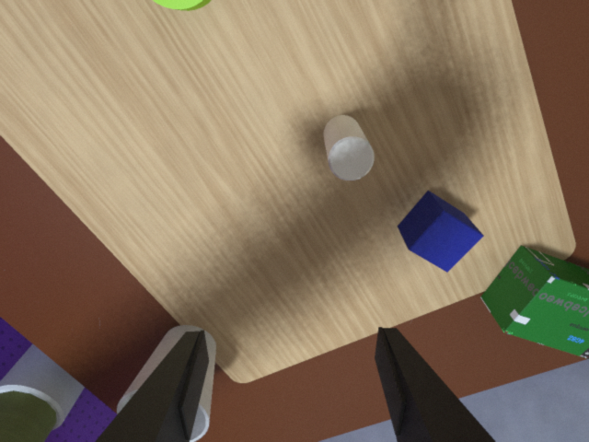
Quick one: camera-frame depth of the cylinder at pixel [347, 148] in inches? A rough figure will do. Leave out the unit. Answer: 9
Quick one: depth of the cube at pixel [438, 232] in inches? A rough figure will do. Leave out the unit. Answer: 11
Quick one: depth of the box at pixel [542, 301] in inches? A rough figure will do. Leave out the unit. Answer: 12
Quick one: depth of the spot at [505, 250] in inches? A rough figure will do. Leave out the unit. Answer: 13
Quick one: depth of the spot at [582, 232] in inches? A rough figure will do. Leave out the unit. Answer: 13
